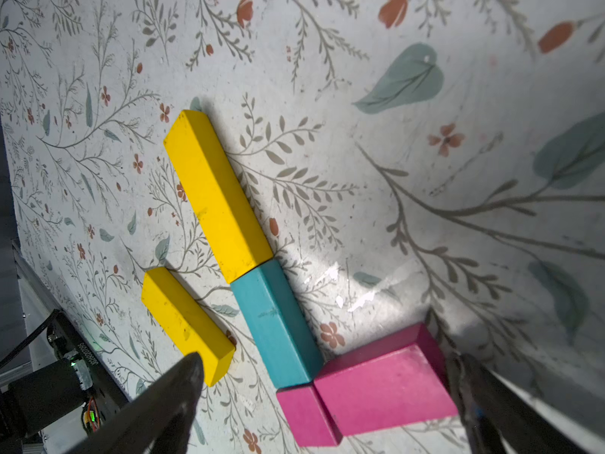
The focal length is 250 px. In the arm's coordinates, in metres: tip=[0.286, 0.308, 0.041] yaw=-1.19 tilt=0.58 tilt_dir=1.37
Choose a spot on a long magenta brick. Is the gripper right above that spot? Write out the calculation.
Long magenta brick: at (382, 389)
Where the gripper would land: (366, 326)
Error right in the picture ≈ 0.013 m
Error up in the picture ≈ -0.016 m
Picture right, in the arm's axes = (cos(yaw), sin(yaw)) = (cos(-1.19), sin(-1.19)) = (0.372, -0.928)
Picture up, in the arm's axes = (-sin(yaw), cos(yaw)) = (0.928, 0.372)
Move = error right * picture right + error up * picture up = 0.013 * (0.372, -0.928) + (-0.016) * (0.928, 0.372) = (-0.010, -0.018) m
New position = tip + move = (0.286, 0.308) + (-0.010, -0.018) = (0.276, 0.290) m
Length of the move = sqrt((-0.010)^2 + (-0.018)^2) = 0.021 m
Lined up (within 0.02 m)? 0.021 >= 0.02, so no
